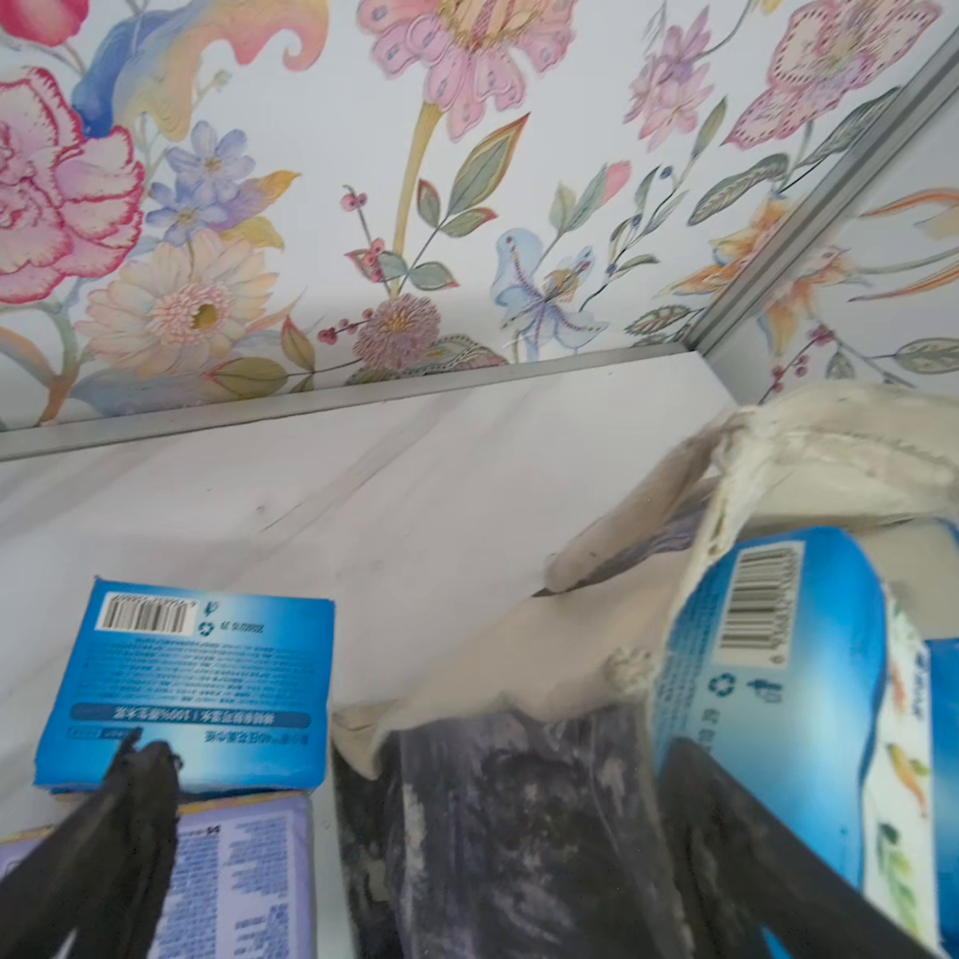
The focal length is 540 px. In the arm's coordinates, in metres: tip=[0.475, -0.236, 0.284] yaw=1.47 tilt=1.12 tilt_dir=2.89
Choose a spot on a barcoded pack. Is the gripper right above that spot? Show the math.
Barcoded pack: pixel (208, 670)
Going straight down, the gripper lands at: (294, 844)
Offset right in the picture ≈ -0.054 m
Offset up in the picture ≈ 0.069 m
Picture right, in the arm's axes = (cos(yaw), sin(yaw)) = (cos(1.47), sin(1.47)) = (0.101, 0.995)
Picture up, in the arm's axes = (-sin(yaw), cos(yaw)) = (-0.995, 0.101)
Move = offset right × picture right + offset up × picture up = -0.054 × (0.101, 0.995) + 0.069 × (-0.995, 0.101) = (-0.074, -0.047) m
Target = tip + move = (0.475, -0.236) + (-0.074, -0.047) = (0.401, -0.283) m
Length of the move = √((-0.074)² + (-0.047)²) = 0.088 m
Lined up (within 0.02 m)? 0.088 ≥ 0.02, so no
